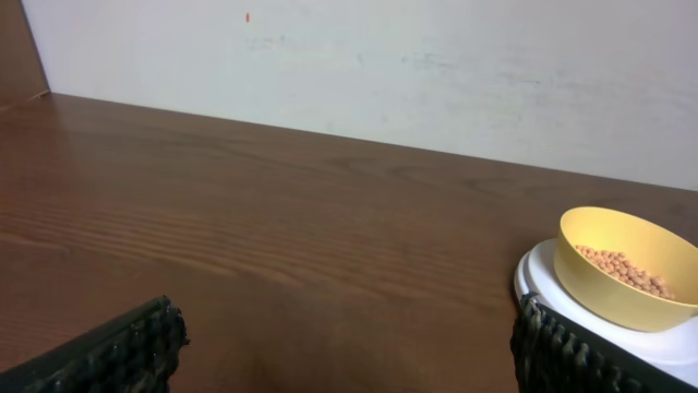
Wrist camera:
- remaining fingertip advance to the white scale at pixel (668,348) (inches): 5
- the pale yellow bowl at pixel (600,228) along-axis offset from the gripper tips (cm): 22
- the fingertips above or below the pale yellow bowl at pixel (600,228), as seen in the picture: below
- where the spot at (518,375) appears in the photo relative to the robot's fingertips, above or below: below
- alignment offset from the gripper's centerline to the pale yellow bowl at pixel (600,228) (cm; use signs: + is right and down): (+24, +10)
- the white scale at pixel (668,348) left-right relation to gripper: right
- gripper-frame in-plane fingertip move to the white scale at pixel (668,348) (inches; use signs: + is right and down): (+9, +6)
